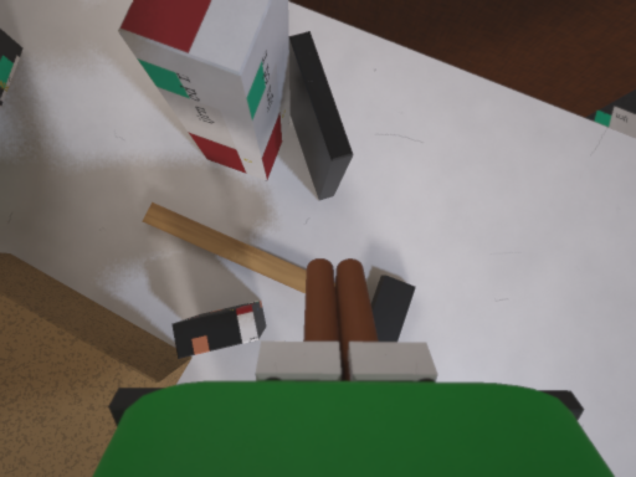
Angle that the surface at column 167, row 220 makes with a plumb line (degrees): 90
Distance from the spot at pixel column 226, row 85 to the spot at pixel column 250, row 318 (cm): 10.6
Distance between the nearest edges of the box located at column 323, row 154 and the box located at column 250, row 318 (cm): 7.6
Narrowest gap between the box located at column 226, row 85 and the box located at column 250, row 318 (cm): 7.9
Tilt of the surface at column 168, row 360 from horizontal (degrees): 90
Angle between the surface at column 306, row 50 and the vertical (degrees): 90
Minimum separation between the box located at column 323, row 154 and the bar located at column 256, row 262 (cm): 4.7
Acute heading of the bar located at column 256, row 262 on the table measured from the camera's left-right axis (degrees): 24
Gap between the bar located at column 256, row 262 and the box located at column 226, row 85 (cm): 4.1
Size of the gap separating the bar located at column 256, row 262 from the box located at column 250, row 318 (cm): 1.5
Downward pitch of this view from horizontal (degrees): 82
